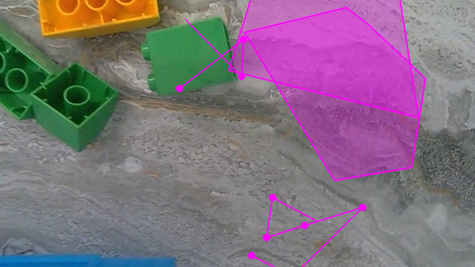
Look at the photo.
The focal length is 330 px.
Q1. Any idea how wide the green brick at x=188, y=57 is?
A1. About 4 centimeters across.

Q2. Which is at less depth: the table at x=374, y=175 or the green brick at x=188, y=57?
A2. The green brick is in front.

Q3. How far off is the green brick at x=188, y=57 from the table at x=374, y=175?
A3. Roughly 12 centimeters in a straight line.

